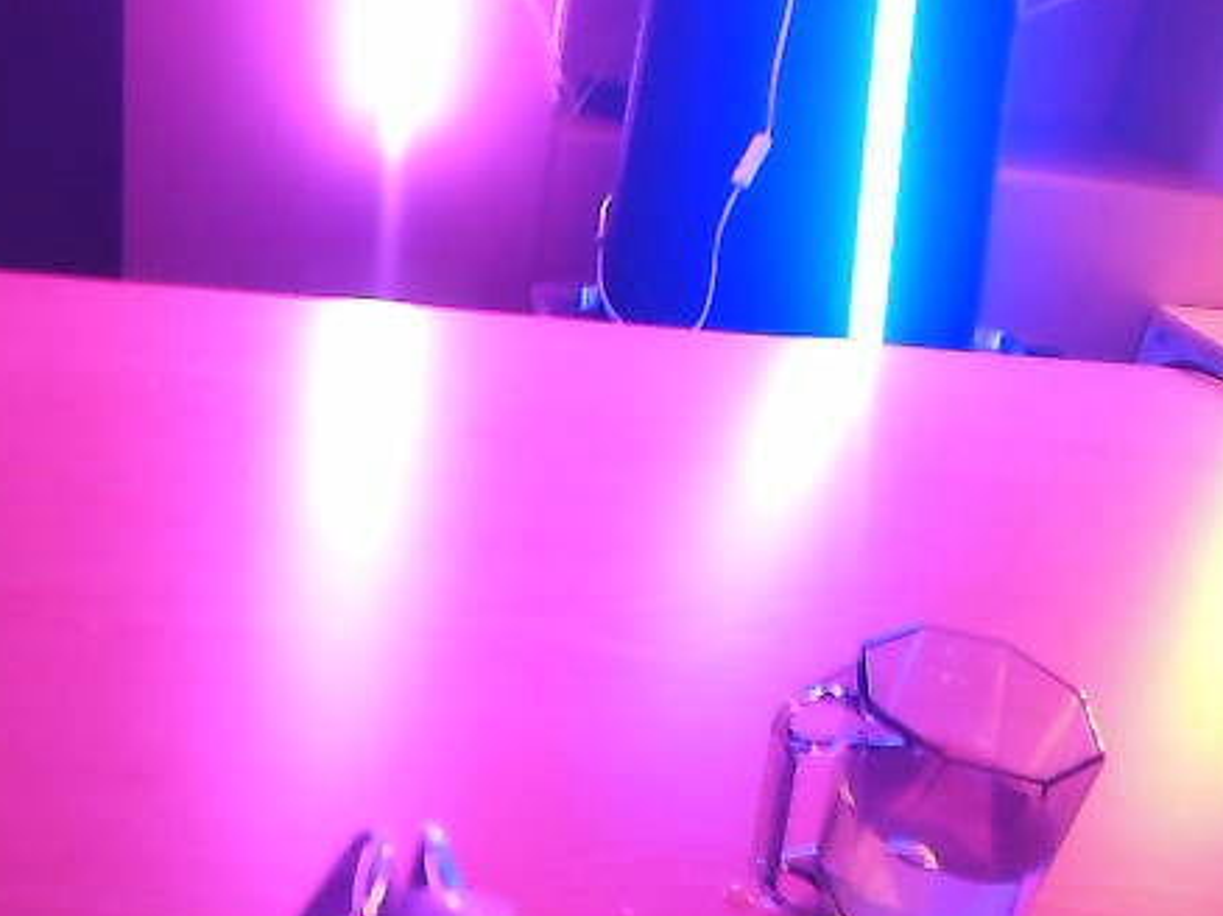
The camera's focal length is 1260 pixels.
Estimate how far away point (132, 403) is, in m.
0.773
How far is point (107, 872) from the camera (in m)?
0.438
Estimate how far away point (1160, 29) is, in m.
1.870
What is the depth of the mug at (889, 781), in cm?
39.8
